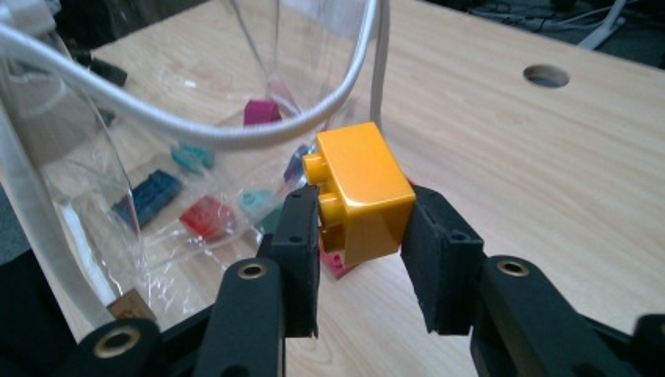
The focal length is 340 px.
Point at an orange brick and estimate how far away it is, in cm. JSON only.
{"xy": [361, 190], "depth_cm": 9.1}
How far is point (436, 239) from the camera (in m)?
0.075
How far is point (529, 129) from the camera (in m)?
0.345
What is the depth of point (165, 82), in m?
0.455
